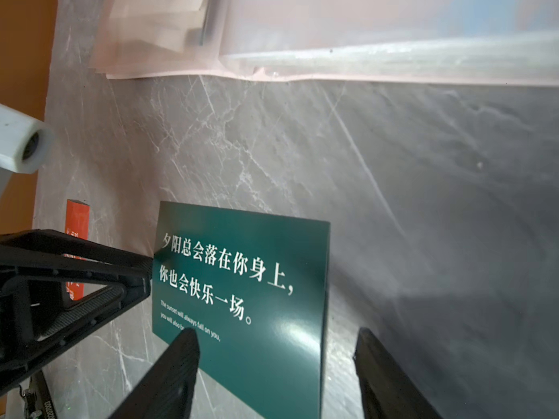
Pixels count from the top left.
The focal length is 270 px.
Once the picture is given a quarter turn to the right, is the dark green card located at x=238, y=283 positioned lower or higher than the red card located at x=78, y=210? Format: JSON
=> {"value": "lower"}
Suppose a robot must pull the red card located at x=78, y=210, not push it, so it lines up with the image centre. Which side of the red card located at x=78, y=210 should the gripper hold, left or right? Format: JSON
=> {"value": "right"}
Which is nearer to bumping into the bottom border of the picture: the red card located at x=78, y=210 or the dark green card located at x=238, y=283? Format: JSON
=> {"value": "the dark green card"}
